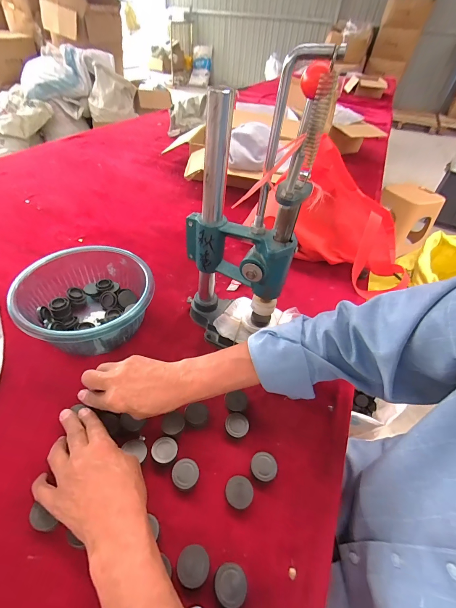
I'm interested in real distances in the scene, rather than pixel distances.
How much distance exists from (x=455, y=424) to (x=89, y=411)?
0.40 metres

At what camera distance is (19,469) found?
0.33 m

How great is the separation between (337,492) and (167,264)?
1.691 feet

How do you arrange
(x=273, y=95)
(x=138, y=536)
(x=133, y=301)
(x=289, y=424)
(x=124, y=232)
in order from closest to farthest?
(x=138, y=536) → (x=289, y=424) → (x=133, y=301) → (x=124, y=232) → (x=273, y=95)

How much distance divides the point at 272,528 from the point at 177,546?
0.355 ft

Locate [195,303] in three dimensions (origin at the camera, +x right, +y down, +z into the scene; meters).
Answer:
(-0.061, -0.001, 0.505)

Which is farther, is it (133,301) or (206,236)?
(133,301)

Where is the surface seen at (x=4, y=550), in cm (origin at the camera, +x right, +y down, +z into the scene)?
(-23.7, 26.0, 27.7)

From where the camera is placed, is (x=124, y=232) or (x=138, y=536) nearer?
(x=138, y=536)

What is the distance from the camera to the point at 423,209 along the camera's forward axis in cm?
178.1

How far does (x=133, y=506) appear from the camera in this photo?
0.865ft

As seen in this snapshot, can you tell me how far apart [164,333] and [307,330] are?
0.838 feet

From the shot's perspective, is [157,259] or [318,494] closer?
[318,494]

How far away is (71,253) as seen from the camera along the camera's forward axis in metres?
0.50

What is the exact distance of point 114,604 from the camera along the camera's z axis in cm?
21.2

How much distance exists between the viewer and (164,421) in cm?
36.9

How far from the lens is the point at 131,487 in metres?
0.28

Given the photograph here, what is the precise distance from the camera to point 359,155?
1311 millimetres

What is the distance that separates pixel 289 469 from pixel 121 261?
17.30 inches

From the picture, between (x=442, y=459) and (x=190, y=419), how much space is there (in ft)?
0.91

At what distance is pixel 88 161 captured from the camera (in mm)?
1004

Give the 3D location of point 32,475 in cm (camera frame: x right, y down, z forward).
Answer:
(-24.4, 21.4, 33.0)

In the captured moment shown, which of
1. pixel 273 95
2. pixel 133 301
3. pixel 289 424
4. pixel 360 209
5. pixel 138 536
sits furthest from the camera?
pixel 273 95
